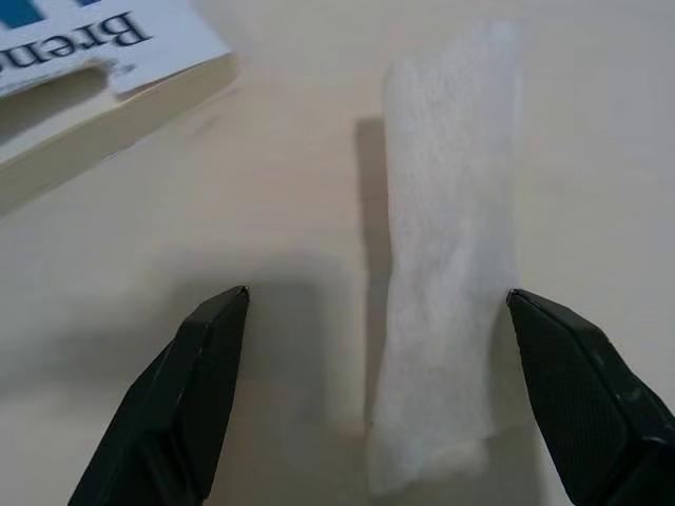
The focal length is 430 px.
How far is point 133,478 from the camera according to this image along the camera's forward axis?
6.1 centimetres

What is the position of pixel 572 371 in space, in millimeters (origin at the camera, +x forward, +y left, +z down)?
(79, -43, 22)

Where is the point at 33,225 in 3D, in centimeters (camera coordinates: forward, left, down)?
(10.3, 7.4, -0.6)

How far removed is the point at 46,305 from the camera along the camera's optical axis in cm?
9.7

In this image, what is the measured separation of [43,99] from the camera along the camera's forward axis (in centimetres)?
10.4

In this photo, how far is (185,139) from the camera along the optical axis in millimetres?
116

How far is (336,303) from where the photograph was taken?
105 millimetres

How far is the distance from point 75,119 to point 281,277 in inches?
2.54

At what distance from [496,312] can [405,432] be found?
1.38 inches

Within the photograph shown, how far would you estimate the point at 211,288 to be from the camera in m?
0.105

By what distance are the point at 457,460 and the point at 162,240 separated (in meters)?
0.086

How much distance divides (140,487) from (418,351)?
0.056 metres

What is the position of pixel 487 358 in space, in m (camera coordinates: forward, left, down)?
(0.100, -0.035, 0.026)

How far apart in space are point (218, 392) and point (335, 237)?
0.048 meters

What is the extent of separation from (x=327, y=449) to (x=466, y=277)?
4.9cm

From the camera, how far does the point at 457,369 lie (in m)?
0.096

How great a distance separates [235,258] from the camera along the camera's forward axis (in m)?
0.108

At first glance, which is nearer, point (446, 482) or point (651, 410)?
point (651, 410)

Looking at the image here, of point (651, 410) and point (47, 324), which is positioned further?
point (47, 324)

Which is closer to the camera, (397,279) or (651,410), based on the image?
(651,410)

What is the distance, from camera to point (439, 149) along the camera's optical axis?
0.341 ft
